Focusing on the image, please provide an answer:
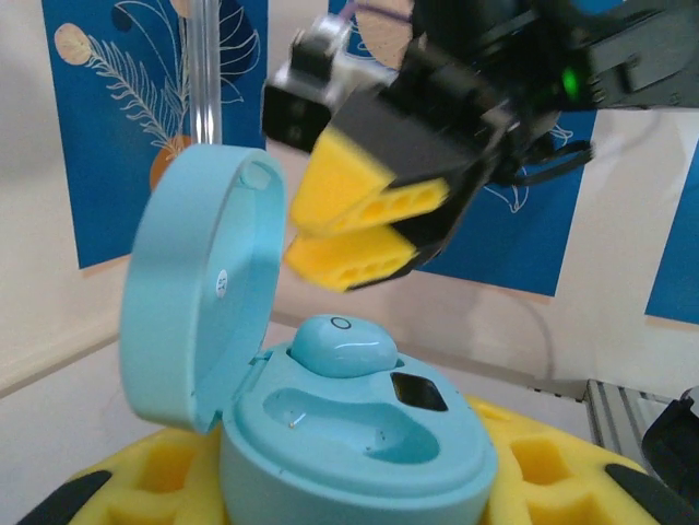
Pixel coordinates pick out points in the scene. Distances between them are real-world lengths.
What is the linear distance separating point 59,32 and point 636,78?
25.70 inches

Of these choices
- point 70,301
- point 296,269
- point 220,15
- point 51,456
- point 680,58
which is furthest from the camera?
point 220,15

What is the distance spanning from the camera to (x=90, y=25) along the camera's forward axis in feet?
1.922

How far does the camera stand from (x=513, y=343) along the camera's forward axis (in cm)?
71.1

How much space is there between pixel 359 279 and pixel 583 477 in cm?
14.6

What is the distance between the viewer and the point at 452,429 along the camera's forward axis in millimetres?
61

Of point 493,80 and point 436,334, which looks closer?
point 493,80

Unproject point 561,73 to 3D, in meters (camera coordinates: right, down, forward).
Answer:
(0.121, -0.107, 0.243)

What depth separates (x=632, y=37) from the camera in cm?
21.2

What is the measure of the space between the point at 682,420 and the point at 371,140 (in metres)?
0.376

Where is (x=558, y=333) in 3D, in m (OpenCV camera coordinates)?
(0.332, 0.113, 0.679)

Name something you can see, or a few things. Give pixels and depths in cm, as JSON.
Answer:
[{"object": "socket", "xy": [350, 427], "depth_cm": 6.5}]

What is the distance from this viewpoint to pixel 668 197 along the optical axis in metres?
0.579

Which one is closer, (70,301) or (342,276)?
(342,276)

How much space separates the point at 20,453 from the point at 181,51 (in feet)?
2.108

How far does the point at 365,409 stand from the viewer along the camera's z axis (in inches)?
2.60

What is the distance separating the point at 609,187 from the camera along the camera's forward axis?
0.602 meters

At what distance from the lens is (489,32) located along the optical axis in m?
0.227
